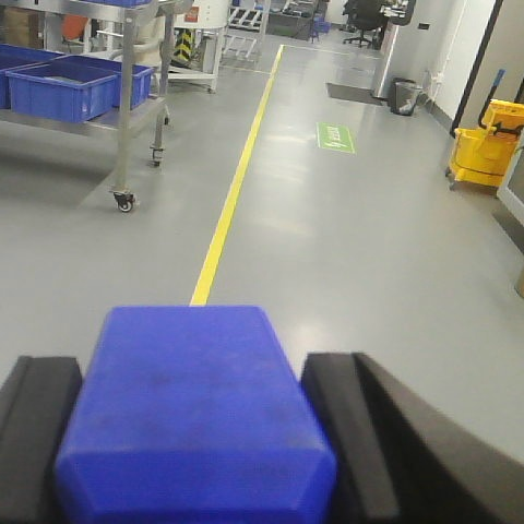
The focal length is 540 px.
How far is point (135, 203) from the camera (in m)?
2.64
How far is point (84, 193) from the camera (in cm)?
267.2
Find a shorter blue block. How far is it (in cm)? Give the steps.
Position in the image: (195, 428)
Edge pixels: (72, 415), (313, 415)
Span in pixels = 313 − 72 = 241 px
Actual span ≈ 3.9 cm
Depth = focal length × actual span / span in pixels = 540 × 3.9 / 241 = 8.7 cm
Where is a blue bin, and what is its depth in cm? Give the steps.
Position in the image: (57, 90)
Edge pixels: (9, 81), (112, 99)
Span in pixels = √((112 − 9)² + (99 − 81)²) = 105 px
Actual span ≈ 48.1 cm
Depth = focal length × actual span / span in pixels = 540 × 48.1 / 105 = 247.4 cm
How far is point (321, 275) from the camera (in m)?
2.22
